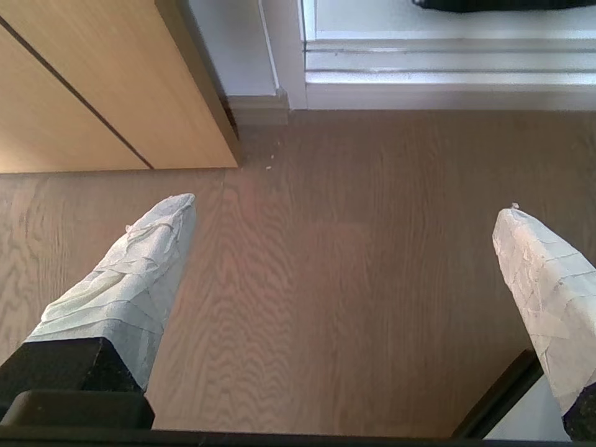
depth to pixel 24,304 = 69.3 cm.
pixel 74,192 to pixel 462,310 straight line = 70.7 cm.
viewer distance to pixel 27,189 = 74.8 cm.
range pixel 247,89 to pixel 239,375 = 47.1 cm.
point-to-point distance pixel 24,304–pixel 27,189 = 21.1 cm.
depth at pixel 239,375 = 64.0 cm.
distance from camera to pixel 247,89 = 68.5 cm.
